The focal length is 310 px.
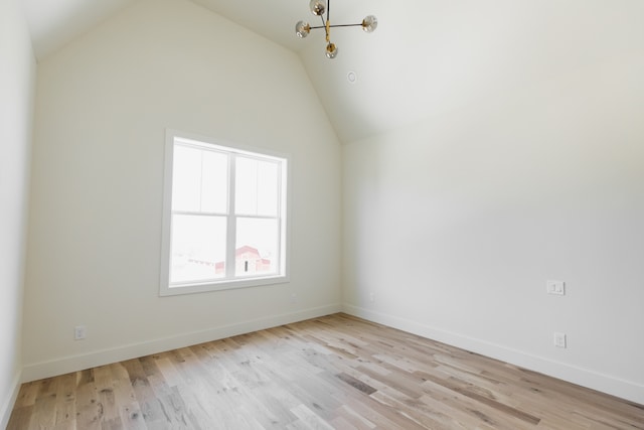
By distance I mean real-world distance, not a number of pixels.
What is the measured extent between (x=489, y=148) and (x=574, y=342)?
6.40 feet

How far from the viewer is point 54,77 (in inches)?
107

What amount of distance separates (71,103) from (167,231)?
1421mm

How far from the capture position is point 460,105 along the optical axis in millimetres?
3514

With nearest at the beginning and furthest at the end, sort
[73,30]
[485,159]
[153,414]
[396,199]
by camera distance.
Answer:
1. [153,414]
2. [73,30]
3. [485,159]
4. [396,199]

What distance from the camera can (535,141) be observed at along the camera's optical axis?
2951 millimetres

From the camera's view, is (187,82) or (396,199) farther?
(396,199)

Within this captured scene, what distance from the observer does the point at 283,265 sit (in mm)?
4316

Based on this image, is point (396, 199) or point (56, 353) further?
point (396, 199)

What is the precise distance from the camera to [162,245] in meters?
3.24

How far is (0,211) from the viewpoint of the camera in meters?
1.76

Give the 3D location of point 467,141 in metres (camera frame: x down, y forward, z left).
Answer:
(-0.83, 3.48, -1.64)

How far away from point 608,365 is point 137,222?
14.3ft

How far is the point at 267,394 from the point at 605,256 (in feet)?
9.66

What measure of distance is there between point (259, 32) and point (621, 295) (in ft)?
15.4

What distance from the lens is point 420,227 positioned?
3908 millimetres

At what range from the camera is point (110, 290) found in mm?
2936

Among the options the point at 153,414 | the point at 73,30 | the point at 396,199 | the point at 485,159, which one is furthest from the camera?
the point at 396,199

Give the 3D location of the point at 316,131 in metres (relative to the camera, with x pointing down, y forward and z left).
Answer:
(-1.28, 4.75, 0.09)

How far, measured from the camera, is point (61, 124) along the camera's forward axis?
2752mm

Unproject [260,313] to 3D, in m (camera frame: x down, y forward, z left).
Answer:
(1.28, 4.01, 0.80)

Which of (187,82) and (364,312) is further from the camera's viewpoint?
(364,312)

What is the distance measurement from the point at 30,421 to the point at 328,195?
3855mm
